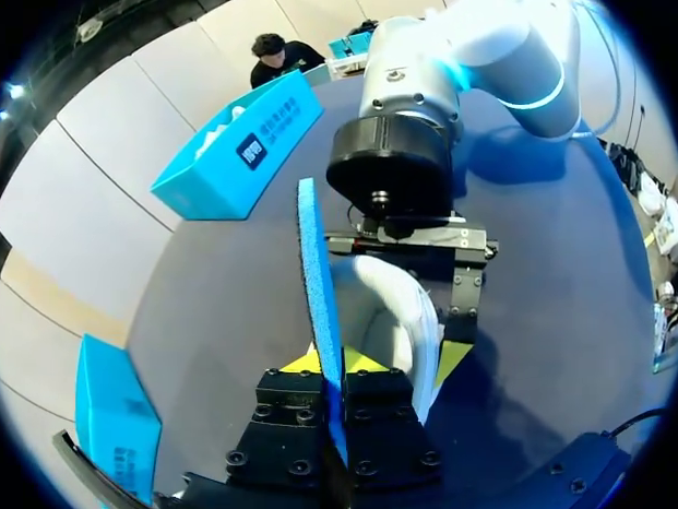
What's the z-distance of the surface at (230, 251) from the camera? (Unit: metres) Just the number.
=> 0.353
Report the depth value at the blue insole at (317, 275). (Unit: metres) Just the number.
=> 0.092
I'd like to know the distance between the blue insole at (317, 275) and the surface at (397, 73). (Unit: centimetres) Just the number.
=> 17.4
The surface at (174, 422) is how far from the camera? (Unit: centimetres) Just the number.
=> 21.9
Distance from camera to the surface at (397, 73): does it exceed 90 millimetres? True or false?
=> true
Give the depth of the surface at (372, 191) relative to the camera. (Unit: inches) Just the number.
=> 4.8
